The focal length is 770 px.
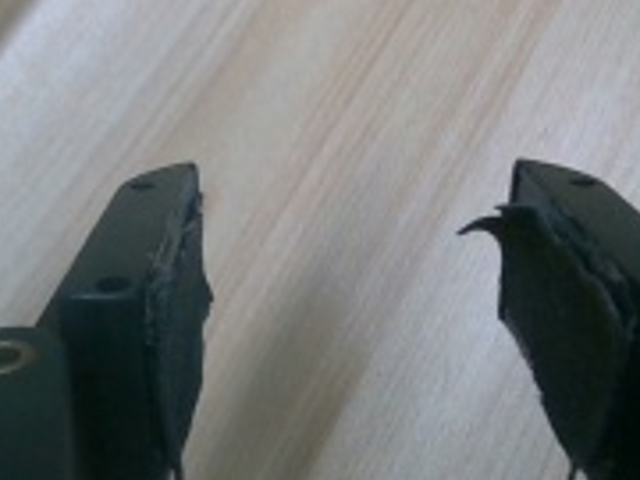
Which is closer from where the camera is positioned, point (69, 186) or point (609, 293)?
point (609, 293)

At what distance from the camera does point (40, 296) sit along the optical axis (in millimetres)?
136

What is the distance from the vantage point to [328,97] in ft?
0.506

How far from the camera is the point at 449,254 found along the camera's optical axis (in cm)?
15.1

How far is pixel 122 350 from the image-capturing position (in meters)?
0.077

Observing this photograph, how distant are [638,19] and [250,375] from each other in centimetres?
11.4

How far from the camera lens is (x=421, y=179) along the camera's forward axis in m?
0.154

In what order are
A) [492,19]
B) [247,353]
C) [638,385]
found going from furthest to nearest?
[492,19], [247,353], [638,385]

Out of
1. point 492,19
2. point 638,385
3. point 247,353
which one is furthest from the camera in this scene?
point 492,19

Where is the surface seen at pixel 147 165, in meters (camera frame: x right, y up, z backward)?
(-0.033, 0.014, -0.145)

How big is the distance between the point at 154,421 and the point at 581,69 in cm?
12.5

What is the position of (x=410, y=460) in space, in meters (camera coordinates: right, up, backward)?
(0.016, -0.040, -0.141)

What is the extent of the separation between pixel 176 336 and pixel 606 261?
4.8 cm

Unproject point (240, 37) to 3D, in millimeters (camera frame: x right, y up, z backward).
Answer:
(-16, 41, -154)

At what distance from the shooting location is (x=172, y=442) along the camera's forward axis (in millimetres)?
82

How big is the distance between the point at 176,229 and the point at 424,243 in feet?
0.227

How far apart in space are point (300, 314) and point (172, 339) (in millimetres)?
60

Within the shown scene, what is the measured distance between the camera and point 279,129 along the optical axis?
5.94 inches

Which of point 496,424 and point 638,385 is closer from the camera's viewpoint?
point 638,385

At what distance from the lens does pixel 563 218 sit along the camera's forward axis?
3.66 inches

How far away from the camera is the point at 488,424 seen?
0.145m

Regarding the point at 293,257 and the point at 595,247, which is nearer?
the point at 595,247

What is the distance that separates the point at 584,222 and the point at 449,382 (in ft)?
0.209
